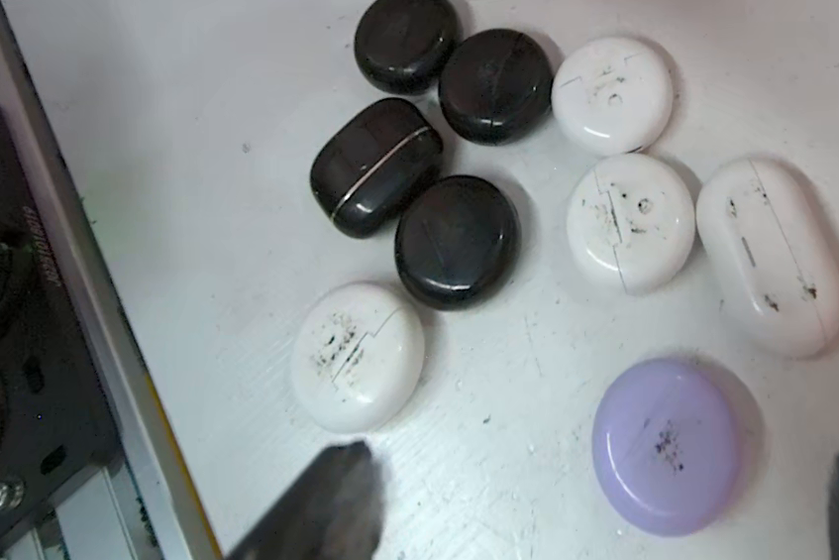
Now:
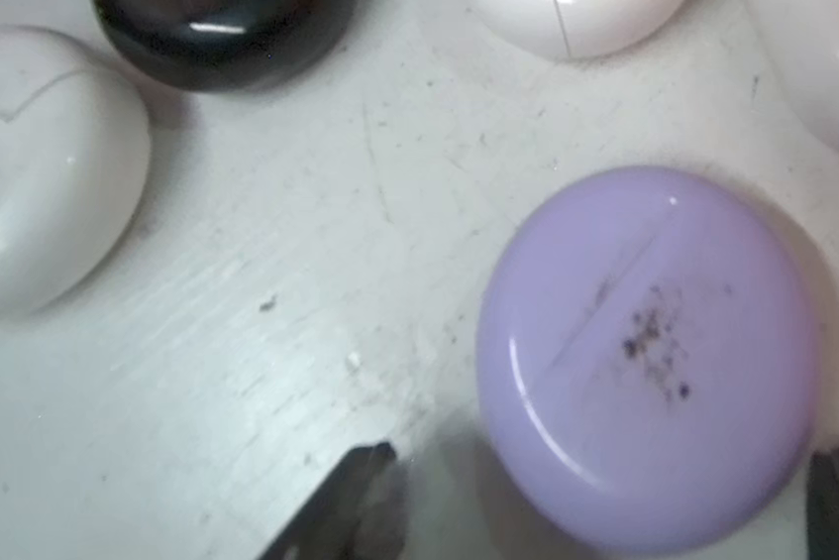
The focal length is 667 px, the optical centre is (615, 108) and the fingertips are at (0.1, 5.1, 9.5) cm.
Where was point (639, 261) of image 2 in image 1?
[662, 407]
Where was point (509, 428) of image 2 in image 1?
[608, 482]
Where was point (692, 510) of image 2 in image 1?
[684, 520]
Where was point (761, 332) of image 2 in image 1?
[713, 441]
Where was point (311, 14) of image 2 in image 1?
[501, 274]
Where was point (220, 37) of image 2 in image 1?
[460, 290]
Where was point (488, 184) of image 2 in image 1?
[590, 358]
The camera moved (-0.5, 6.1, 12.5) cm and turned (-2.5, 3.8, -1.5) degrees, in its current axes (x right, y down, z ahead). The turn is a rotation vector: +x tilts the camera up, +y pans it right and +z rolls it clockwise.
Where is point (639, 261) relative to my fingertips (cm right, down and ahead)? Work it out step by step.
In image 1: (662, 407)
Lens distortion: small, but non-square pixels can throw off triangulation
Estimated depth ~ 9.2 cm
Right of the camera = (x - centre x) * depth / focal length = (639 - 615) * 9.2 / 667 = 0.3 cm
Down from the camera = (y - centre y) * depth / focal length = (261 - 108) * 9.2 / 667 = 2.1 cm
From the fingertips = (right, down, depth) - fingertips = (0.3, 2.1, 9.2) - (0.1, 5.1, 9.5) = (0.2, -3.0, -0.3) cm
Between the fingers? no
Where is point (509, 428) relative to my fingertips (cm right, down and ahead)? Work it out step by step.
In image 1: (608, 482)
Lens distortion: small
Corrected for the turn = (608, 482) rotated by (2.5, -3.8, 1.5) degrees = (555, 445)
Shift in x = 555 - 509 = 46 px
Pixels from centre = 555 - 615 = -60 px
Depth = (focal length * move right - pixels from centre * move ahead) / shift = (667 * (-0.5) - (-60) * 12.5) / 46 = (-333.5 - (-750)) / 46 = 416.5 / 46 = 9.1 cm
Right of the camera ~ -1.4 cm
Down from the camera ~ 4.1 cm
From the fingertips = (right, down, depth) - fingertips = (-1.4, 4.1, 9.1) - (0.1, 5.1, 9.5) = (-1.5, -1.0, -0.4) cm
Between the fingers? maybe
